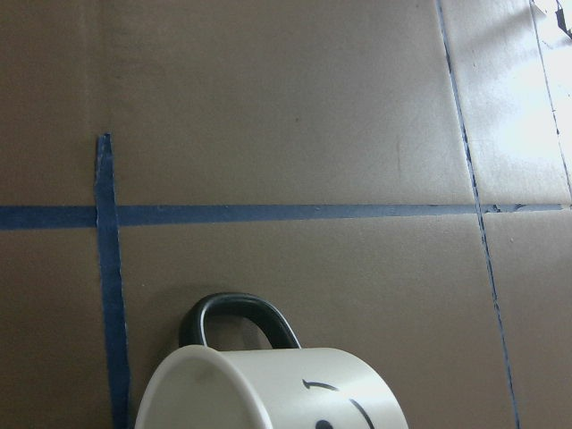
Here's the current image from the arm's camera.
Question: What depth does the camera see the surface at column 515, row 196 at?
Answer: Approx. 53.7 centimeters

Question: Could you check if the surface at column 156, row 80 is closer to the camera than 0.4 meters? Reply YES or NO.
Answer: YES

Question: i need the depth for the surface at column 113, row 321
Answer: Approx. 18.7 centimeters

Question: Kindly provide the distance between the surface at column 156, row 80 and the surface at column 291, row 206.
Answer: Approx. 11.0 centimeters

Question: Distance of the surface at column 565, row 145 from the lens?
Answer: Approx. 73.7 centimeters

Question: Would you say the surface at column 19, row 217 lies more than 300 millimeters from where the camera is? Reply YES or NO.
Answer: NO

